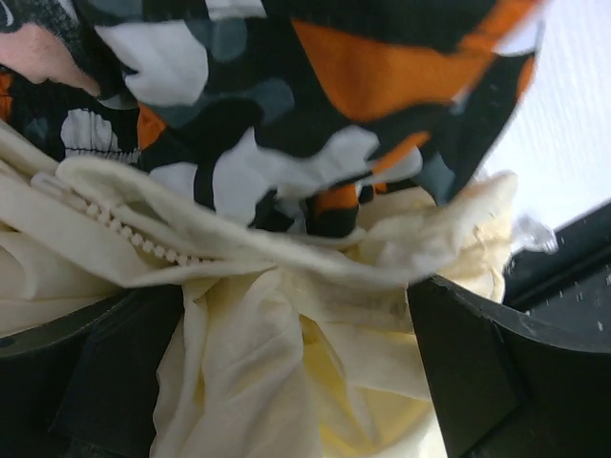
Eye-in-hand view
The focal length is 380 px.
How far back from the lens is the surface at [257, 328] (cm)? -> 11.4
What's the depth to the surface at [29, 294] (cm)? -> 10.6
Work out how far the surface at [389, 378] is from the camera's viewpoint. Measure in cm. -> 12.7
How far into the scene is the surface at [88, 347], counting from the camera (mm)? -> 78
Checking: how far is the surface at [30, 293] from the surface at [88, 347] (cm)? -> 4.3
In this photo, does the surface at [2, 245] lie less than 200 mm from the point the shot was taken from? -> yes
